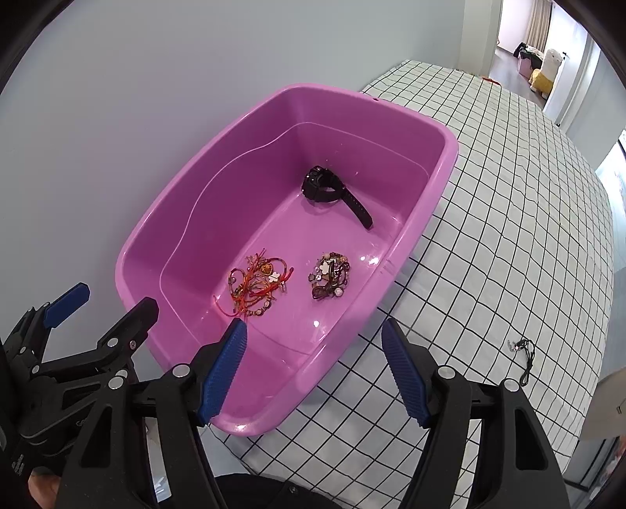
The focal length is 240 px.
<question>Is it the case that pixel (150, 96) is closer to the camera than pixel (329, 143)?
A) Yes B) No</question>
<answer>A)</answer>
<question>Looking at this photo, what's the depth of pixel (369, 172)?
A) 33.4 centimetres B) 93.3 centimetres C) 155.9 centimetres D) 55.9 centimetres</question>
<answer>A)</answer>
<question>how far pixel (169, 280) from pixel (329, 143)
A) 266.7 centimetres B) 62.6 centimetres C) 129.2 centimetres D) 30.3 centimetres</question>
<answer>D)</answer>
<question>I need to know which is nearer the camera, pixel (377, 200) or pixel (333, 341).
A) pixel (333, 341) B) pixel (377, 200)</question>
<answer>A)</answer>
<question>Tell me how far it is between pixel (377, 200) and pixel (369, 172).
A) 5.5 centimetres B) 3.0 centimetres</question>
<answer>A)</answer>
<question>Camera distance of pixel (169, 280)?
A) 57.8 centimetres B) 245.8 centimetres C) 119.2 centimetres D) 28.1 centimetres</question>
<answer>D)</answer>
